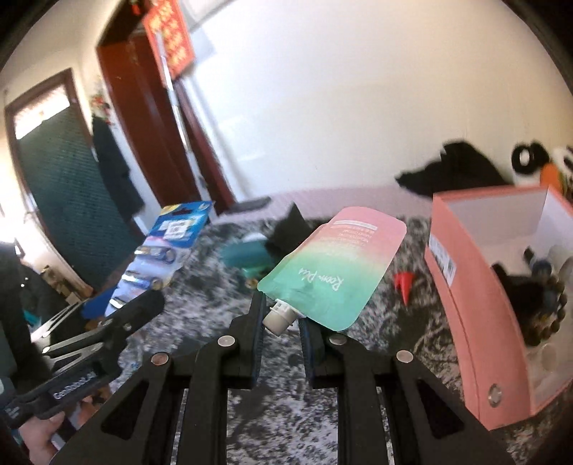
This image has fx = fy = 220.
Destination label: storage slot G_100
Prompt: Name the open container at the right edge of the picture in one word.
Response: Box

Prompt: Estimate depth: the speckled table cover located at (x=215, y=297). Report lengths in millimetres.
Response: 447

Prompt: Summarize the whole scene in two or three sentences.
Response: A black two-fingered gripper holds up a packet that fades from pink to green in an indoor room. Another black gripper on the left holds a blue packet, and a pink box with items inside stands on the right. Behind them are a white wall and a brown-framed doorway.

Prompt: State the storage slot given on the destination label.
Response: Slot G_100

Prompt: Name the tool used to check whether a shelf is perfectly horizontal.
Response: A spirit level

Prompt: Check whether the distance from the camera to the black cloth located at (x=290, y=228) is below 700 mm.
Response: yep

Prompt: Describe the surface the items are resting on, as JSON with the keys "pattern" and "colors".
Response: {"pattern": "speckled", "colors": ["black", "white", "grey"]}

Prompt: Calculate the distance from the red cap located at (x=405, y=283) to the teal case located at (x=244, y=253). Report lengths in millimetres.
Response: 303

